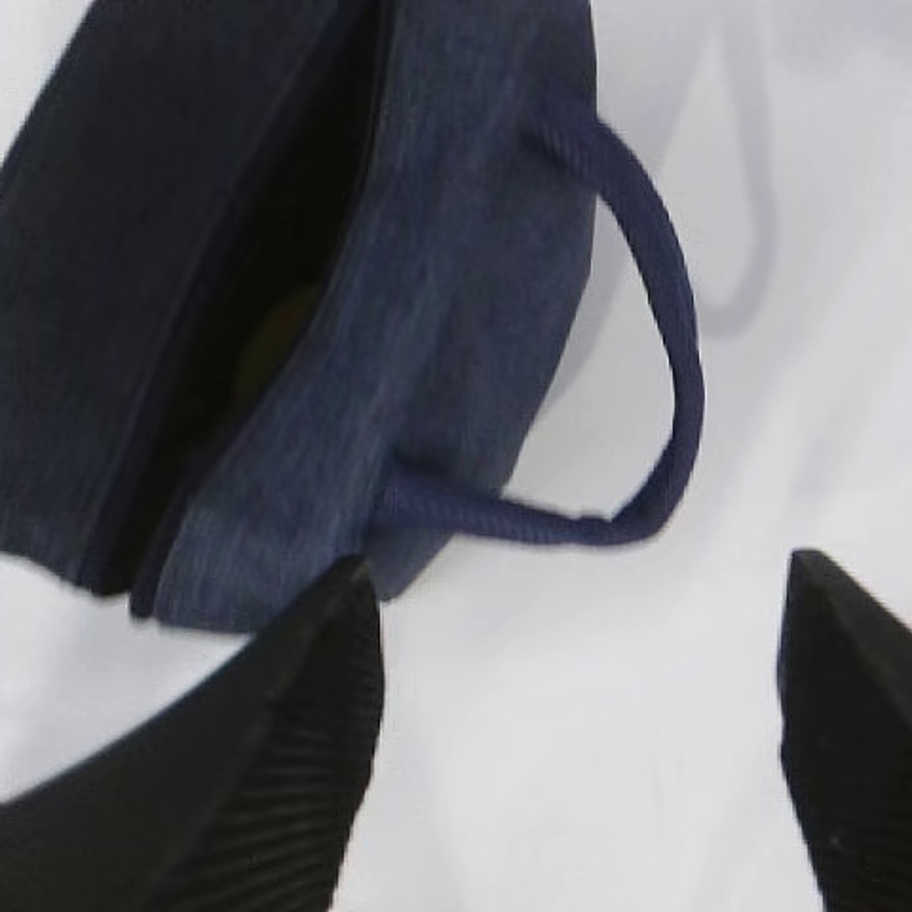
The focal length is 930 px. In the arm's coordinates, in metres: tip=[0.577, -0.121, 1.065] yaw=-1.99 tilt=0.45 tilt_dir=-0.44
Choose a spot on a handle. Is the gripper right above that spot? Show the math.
Handle: at (567, 128)
Spot straight below the gripper: (561, 524)
Error right in the picture ≈ 0.001 m
Error up in the picture ≈ 0.103 m
Picture right, in the arm's axes = (cos(yaw), sin(yaw)) = (cos(-1.99), sin(-1.99)) = (-0.407, -0.913)
Picture up, in the arm's axes = (-sin(yaw), cos(yaw)) = (0.913, -0.407)
Move = error right × picture right + error up × picture up = 0.001 × (-0.407, -0.913) + 0.103 × (0.913, -0.407) = (0.094, -0.043) m
Goal = tip + move = (0.577, -0.121) + (0.094, -0.043) = (0.671, -0.164) m
Length of the move = √(0.094² + (-0.043)²) = 0.103 m
Lined up (within 0.02 m)? 0.103 ≥ 0.02, so no
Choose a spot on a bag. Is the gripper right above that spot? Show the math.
Bag: at (284, 232)
Spot straight below the gripper: (561, 524)
Error right in the picture ≈ -0.077 m
Error up in the picture ≈ 0.082 m
Picture right, in the arm's axes = (cos(yaw), sin(yaw)) = (cos(-1.99), sin(-1.99)) = (-0.407, -0.913)
Picture up, in the arm's axes = (-sin(yaw), cos(yaw)) = (0.913, -0.407)
Move = error right × picture right + error up × picture up = -0.077 × (-0.407, -0.913) + 0.082 × (0.913, -0.407) = (0.106, 0.037) m
Goal = tip + move = (0.577, -0.121) + (0.106, 0.037) = (0.683, -0.084) m
Length of the move = √(0.106² + 0.037²) = 0.112 m
Lined up (within 0.02 m)? 0.112 ≥ 0.02, so no
